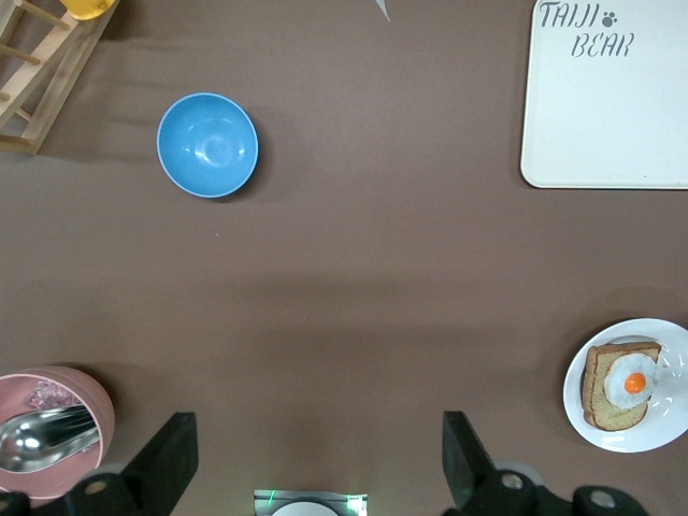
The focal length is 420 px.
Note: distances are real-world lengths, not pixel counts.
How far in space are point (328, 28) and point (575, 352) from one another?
0.604 m

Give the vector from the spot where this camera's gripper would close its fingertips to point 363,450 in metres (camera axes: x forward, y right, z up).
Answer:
(0.520, 0.037, -0.248)

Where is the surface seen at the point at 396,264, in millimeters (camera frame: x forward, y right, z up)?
(624, 73, -3)

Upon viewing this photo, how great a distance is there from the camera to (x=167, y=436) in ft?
0.424

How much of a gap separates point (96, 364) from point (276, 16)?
0.591m

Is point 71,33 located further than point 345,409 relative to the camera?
No

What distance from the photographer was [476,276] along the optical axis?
62.7cm

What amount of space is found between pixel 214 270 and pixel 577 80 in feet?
1.922

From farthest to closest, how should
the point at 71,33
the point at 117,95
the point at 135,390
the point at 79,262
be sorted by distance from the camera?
the point at 135,390, the point at 79,262, the point at 117,95, the point at 71,33

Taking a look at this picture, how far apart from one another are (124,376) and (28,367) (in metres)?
0.154

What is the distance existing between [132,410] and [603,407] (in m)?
0.741

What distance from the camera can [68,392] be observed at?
0.636 meters

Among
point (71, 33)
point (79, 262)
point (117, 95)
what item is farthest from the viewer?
point (79, 262)

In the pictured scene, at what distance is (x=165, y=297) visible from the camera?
2.087ft

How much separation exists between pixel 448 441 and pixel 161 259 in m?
0.581

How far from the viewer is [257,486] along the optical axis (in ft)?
2.294

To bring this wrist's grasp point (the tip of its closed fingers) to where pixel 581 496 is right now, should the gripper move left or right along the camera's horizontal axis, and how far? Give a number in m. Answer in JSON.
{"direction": "right", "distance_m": 0.065}

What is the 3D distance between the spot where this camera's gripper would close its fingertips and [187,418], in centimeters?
5.0

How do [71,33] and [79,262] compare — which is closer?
[71,33]

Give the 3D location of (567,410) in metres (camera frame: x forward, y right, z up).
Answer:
(0.638, 0.339, -0.228)

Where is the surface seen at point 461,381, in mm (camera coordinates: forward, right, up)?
(659, 181, -187)

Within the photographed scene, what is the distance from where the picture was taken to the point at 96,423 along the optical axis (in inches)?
22.82

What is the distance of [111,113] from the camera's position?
585mm

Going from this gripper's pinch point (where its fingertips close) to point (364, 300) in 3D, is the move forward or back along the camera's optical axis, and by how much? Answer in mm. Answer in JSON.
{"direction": "forward", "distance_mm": 471}

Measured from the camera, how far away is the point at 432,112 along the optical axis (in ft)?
1.911

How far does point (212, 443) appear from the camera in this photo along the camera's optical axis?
26.93 inches

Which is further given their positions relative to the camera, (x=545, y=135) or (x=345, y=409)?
(x=345, y=409)
